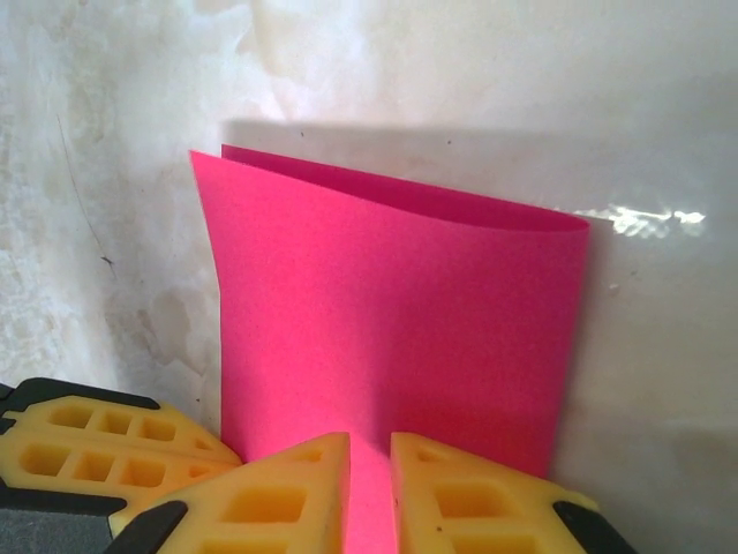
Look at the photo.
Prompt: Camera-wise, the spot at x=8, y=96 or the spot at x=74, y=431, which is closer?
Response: the spot at x=74, y=431

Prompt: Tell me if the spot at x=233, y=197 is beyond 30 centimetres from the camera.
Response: no

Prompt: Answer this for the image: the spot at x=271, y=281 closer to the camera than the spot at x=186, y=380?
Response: yes

